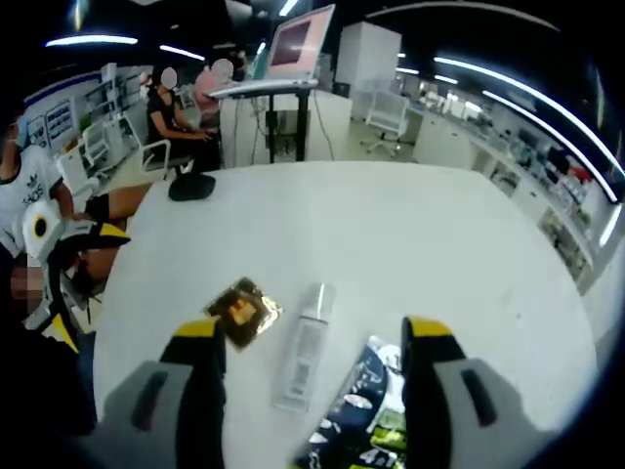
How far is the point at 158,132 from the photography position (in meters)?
1.009

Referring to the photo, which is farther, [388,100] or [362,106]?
[362,106]

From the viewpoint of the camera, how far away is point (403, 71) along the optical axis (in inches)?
132.32

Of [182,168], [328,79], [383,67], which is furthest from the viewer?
[328,79]

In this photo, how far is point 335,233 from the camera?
0.293 metres

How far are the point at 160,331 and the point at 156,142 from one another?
1.490 metres

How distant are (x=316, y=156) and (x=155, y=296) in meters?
1.923

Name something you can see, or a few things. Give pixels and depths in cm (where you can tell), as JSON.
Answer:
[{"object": "white table", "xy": [391, 244], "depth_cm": 28.7}, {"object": "dark green packet", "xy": [366, 410]}, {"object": "white skincare box", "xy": [306, 350], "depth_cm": 14.5}, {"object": "gold sachet", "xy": [242, 310], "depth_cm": 19.2}]

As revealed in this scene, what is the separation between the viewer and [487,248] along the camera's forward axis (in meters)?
0.307

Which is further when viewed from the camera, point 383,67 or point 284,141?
point 383,67

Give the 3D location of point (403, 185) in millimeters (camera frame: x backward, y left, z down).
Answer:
(-438, -216, -108)

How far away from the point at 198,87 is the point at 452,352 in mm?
2293

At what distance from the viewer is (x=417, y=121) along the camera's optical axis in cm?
250.7

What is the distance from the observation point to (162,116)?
0.977m

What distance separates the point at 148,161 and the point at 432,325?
1821 millimetres

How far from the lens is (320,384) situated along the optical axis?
145 mm

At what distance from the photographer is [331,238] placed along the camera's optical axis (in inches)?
11.20

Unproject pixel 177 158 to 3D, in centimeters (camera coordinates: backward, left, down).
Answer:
(-122.0, 100.2, -54.0)
